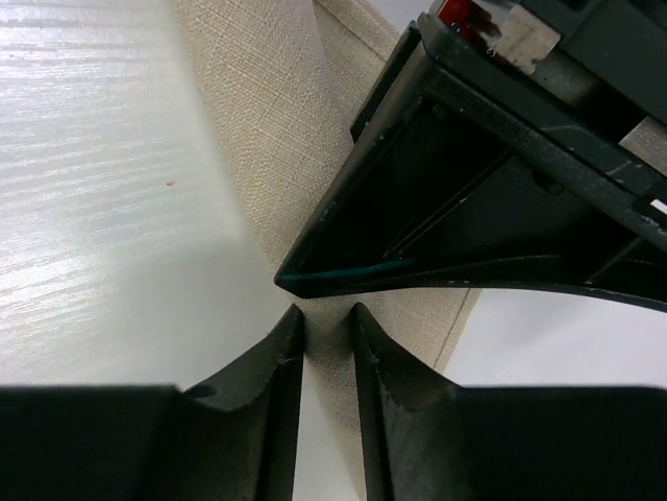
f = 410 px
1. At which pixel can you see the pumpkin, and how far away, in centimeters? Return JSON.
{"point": null, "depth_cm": null}
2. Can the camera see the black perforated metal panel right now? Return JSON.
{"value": false}
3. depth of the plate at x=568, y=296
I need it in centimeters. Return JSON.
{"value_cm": null}
